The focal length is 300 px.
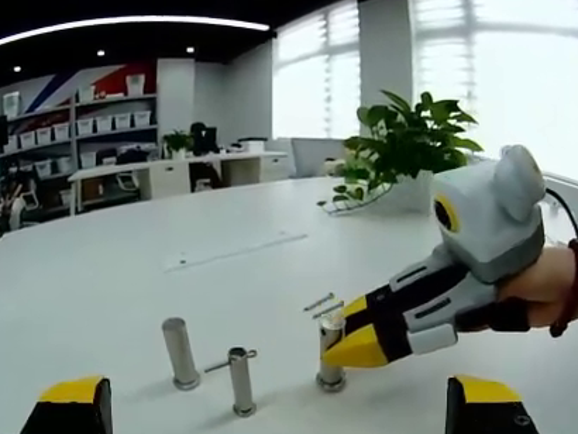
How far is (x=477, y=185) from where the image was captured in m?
0.152

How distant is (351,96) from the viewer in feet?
10.701

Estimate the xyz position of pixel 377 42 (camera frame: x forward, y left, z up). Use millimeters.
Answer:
(2688, -940, 1865)

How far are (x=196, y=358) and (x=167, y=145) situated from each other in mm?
3383

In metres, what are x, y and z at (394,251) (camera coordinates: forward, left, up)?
(0.532, -0.197, -0.061)

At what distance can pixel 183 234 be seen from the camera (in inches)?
23.78

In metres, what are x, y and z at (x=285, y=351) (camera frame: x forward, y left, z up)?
(0.269, 0.002, -0.130)

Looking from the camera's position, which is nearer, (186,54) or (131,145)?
(131,145)

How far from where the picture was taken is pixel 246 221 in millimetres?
696

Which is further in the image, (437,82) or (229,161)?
(229,161)

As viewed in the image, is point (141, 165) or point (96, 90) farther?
point (96, 90)

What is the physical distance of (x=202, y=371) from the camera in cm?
23.6

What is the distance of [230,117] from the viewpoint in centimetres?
565.4

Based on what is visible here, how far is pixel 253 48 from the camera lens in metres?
4.784

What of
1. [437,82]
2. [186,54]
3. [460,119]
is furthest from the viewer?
[186,54]

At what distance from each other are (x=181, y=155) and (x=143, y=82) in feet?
8.234

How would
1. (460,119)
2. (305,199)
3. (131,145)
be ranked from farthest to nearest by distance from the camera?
(131,145) > (305,199) > (460,119)

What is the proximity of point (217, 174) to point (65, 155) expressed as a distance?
104.60 inches

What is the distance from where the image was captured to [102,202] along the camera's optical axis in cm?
395.3

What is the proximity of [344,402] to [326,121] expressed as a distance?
3747 millimetres

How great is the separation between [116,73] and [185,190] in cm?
354.6

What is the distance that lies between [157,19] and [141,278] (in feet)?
13.593

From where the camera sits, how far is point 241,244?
54.9 centimetres
